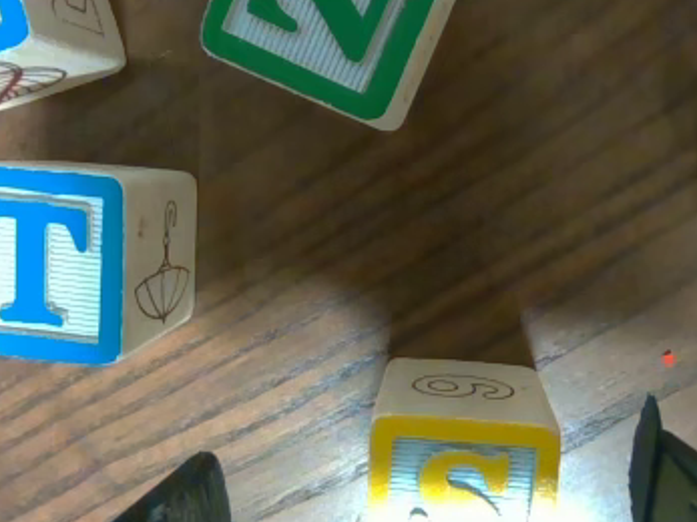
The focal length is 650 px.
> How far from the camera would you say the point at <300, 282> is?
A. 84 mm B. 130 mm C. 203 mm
B. 130 mm
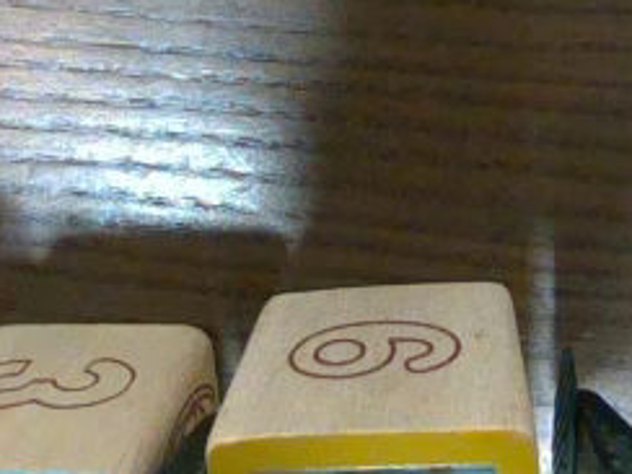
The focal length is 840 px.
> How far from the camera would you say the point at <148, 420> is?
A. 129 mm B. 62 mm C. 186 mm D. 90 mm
D. 90 mm
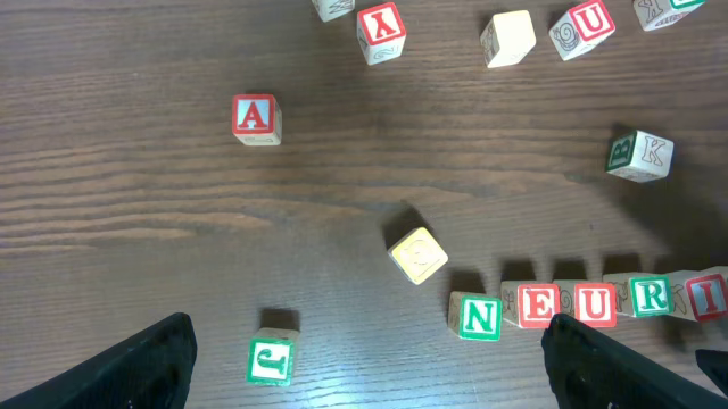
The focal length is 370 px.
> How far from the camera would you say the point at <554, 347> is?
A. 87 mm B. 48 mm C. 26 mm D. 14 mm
A. 87 mm
